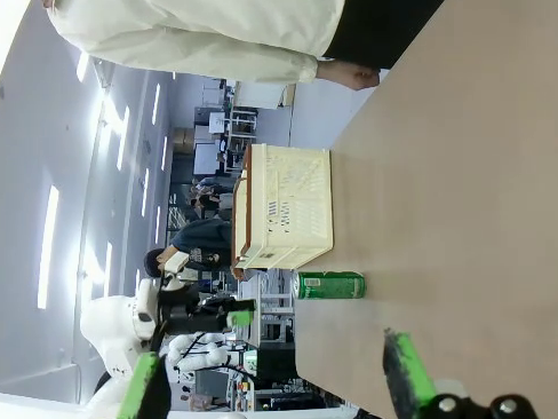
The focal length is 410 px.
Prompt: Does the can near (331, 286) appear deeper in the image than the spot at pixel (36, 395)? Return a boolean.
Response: false

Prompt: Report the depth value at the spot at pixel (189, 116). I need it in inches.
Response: 194.0 in

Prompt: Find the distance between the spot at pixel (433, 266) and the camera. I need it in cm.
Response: 53.6 cm

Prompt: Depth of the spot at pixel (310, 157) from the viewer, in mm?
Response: 1002 mm

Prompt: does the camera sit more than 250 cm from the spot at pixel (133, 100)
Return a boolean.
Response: true

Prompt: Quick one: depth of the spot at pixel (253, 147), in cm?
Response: 97.3 cm

